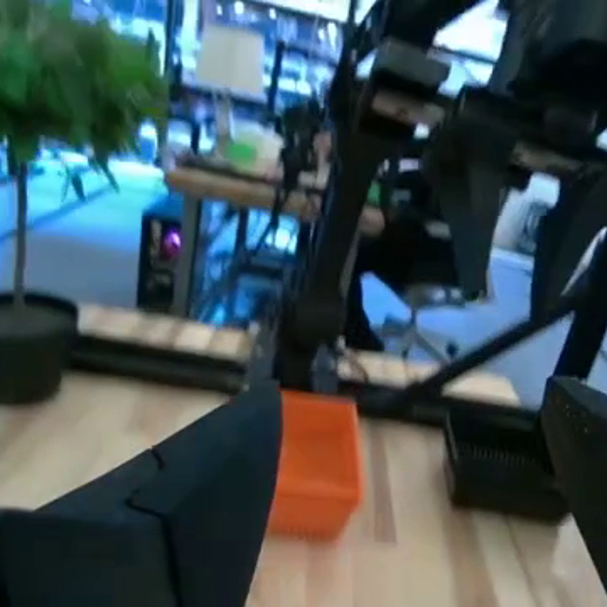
* **Aim at the orange basket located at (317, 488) image vertical direction:** down
* **the orange basket L/R of the jaws:** left
* **fingertip plane to the orange basket (inches):** 12.0
